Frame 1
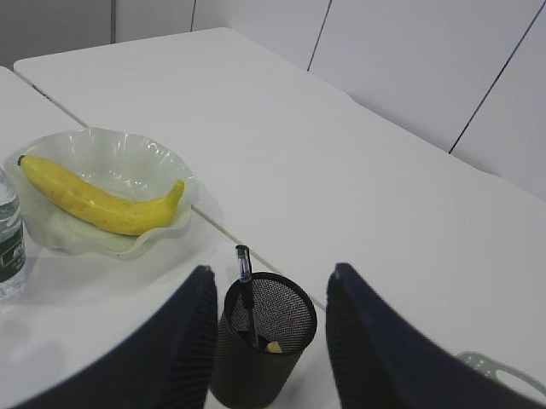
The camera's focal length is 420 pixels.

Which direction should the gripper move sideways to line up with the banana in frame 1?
left
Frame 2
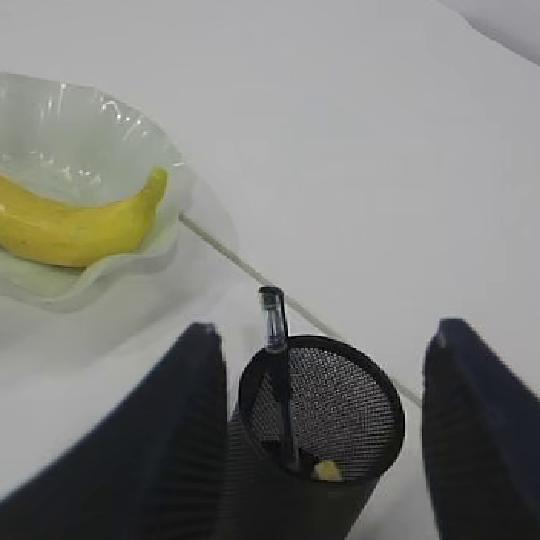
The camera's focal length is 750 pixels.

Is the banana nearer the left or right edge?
left
